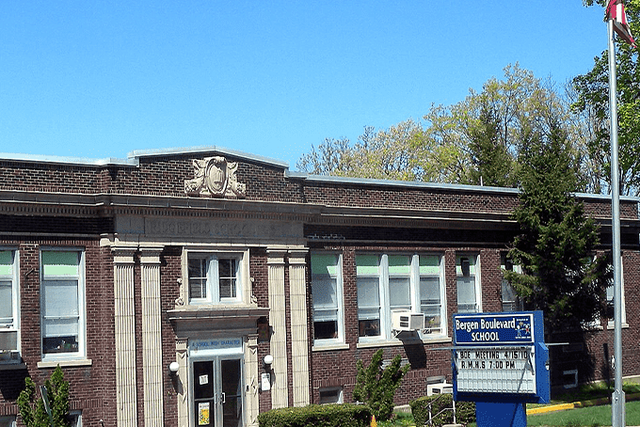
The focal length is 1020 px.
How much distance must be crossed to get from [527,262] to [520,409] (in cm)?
1863

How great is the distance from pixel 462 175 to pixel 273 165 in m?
37.8

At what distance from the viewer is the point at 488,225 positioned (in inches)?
1337

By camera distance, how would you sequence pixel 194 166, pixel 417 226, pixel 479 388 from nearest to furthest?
pixel 479 388, pixel 194 166, pixel 417 226

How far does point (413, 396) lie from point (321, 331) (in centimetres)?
374

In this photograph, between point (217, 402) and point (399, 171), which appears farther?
point (399, 171)

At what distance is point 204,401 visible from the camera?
26.9 meters

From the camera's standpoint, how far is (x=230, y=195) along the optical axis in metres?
27.3

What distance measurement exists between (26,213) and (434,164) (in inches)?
1748

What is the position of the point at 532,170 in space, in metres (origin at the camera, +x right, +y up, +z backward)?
(7.22, 1.46, -35.00)

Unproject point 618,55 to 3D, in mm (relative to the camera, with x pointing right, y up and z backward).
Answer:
(8841, 4700, -30567)

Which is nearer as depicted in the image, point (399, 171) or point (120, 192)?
point (120, 192)

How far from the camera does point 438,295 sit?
32619mm

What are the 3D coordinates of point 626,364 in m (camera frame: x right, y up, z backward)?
(11.38, -5.62, -38.43)

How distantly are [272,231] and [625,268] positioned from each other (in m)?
16.5

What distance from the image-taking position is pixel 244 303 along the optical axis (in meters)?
27.8

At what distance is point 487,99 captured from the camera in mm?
65161

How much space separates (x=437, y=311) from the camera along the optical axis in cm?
3256

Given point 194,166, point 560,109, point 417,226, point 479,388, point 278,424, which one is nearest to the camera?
point 479,388

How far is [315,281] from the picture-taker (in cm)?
2998

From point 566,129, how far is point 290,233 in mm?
37563

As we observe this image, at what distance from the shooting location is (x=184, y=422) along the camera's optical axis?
86.1 ft

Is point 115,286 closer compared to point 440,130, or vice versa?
point 115,286
